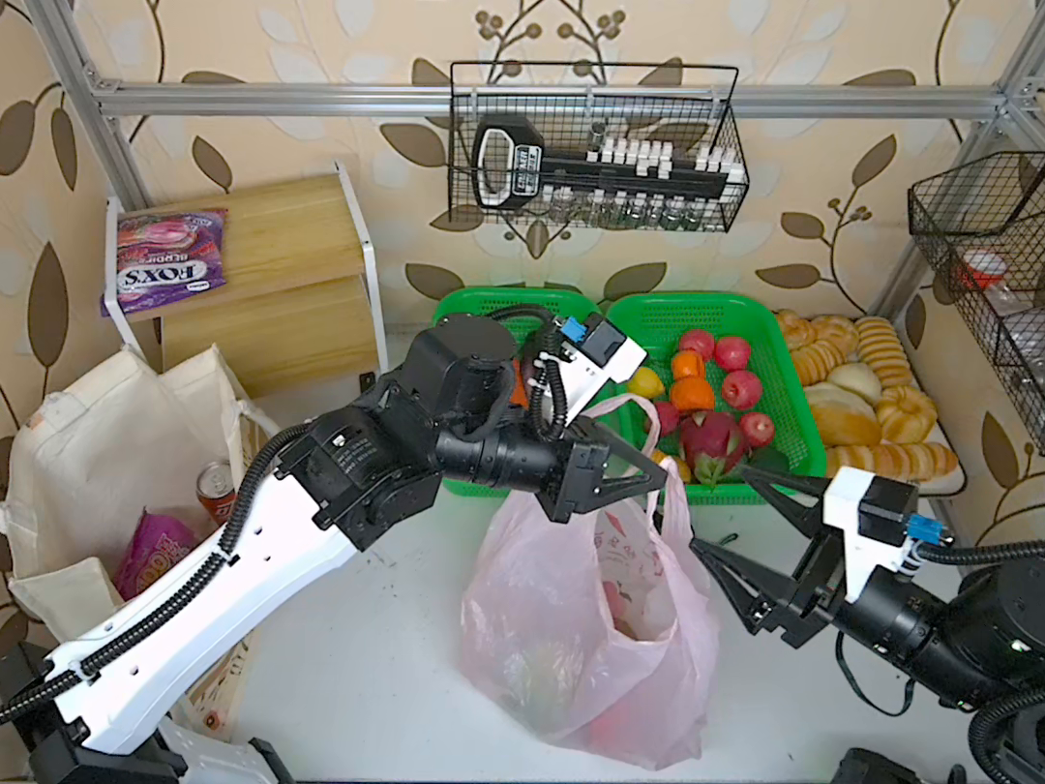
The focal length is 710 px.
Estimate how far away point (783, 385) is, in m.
1.039
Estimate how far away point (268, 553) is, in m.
0.427
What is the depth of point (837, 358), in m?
1.122
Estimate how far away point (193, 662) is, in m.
0.419
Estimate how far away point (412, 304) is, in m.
1.198
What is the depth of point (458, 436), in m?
0.499
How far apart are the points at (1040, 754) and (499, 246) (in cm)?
89.4
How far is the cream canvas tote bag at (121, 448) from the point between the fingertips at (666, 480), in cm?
61.6
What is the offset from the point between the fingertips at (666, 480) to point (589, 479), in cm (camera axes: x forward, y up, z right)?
-6.4, 0.8, -6.9
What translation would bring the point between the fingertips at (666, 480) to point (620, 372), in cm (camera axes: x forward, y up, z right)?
-4.4, 8.4, -4.4
